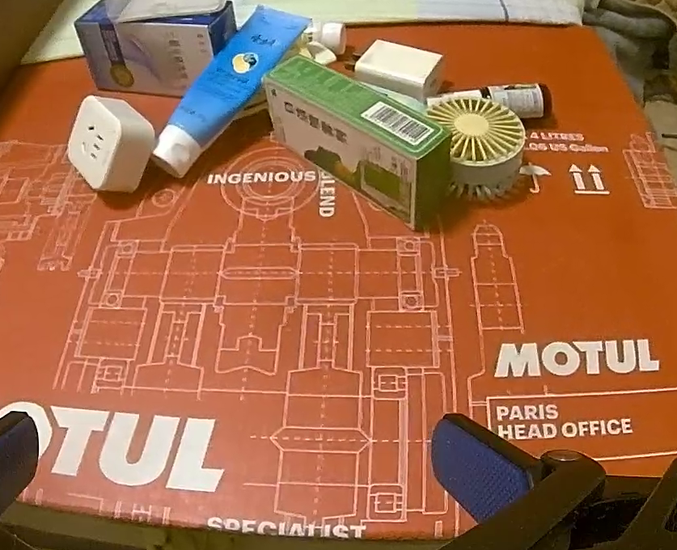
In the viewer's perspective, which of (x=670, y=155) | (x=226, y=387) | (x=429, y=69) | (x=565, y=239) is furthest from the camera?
(x=670, y=155)

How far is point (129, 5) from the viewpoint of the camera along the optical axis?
38.3 centimetres

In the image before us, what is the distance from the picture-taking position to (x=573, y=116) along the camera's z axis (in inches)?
16.15

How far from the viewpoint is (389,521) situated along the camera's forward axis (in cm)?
25.2

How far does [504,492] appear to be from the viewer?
0.10m

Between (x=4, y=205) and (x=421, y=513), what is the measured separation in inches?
13.28

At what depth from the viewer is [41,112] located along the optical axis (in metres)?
0.44

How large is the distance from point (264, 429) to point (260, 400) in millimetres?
15

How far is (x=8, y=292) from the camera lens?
334 millimetres

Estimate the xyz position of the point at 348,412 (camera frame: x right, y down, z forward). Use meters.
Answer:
(0.006, 0.065, 0.285)

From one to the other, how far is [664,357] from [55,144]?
0.43 meters

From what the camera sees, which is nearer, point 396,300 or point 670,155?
point 396,300

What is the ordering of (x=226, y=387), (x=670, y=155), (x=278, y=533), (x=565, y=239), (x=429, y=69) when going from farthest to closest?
(x=670, y=155) → (x=429, y=69) → (x=565, y=239) → (x=226, y=387) → (x=278, y=533)

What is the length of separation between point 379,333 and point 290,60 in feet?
0.58

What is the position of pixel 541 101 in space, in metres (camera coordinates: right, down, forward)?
(0.141, -0.116, 0.387)

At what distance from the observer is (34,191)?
1.273 feet

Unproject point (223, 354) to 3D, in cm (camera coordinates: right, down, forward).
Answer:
(-5.8, 4.1, 30.6)

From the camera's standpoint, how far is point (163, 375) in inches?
11.79

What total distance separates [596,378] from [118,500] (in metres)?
0.24

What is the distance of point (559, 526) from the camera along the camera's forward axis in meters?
0.07

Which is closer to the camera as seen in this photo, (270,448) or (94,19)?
(270,448)

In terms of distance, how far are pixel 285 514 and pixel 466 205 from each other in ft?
0.68

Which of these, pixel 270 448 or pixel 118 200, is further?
pixel 118 200
